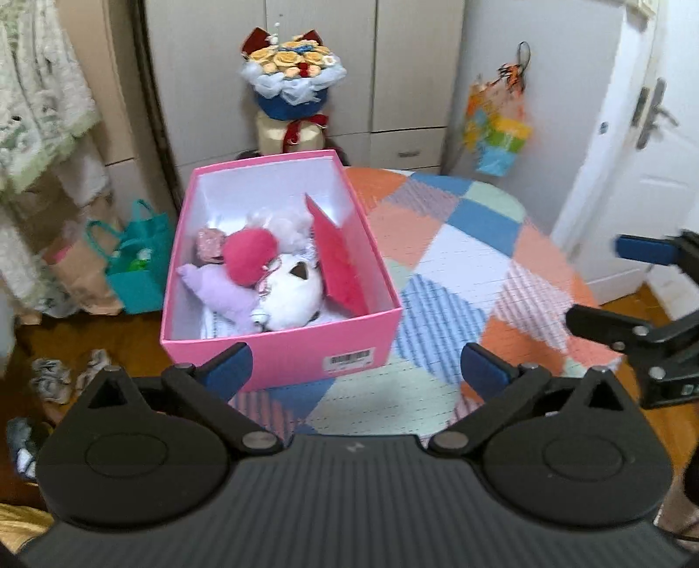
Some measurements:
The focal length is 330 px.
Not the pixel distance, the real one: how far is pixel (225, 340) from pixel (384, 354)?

153 mm

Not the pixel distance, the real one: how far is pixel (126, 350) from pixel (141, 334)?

95 mm

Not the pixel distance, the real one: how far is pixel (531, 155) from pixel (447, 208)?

497 mm

